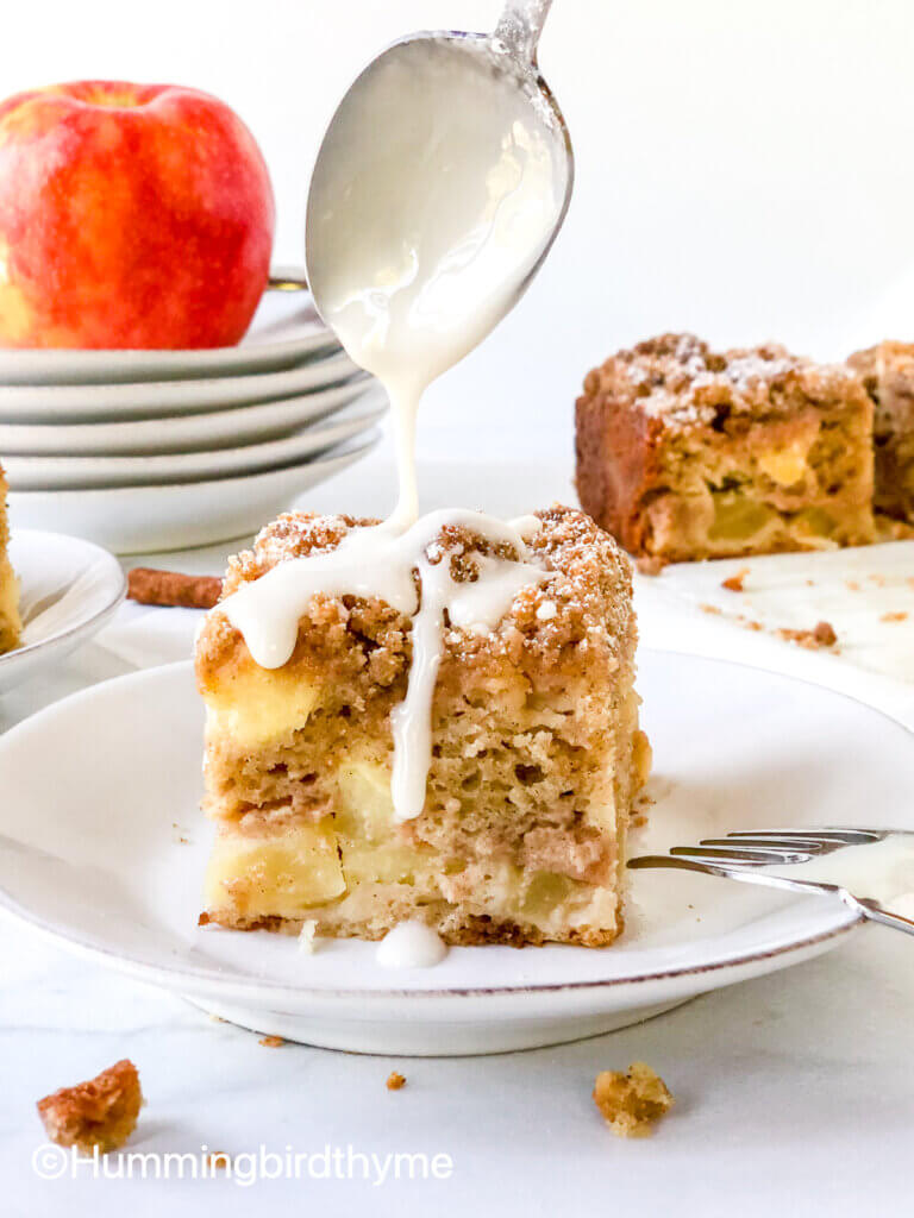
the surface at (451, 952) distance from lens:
338 mm
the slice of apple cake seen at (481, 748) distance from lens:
340 mm
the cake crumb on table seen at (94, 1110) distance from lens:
300 mm
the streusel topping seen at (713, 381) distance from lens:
599 mm
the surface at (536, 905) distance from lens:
342 mm
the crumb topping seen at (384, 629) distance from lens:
340 mm
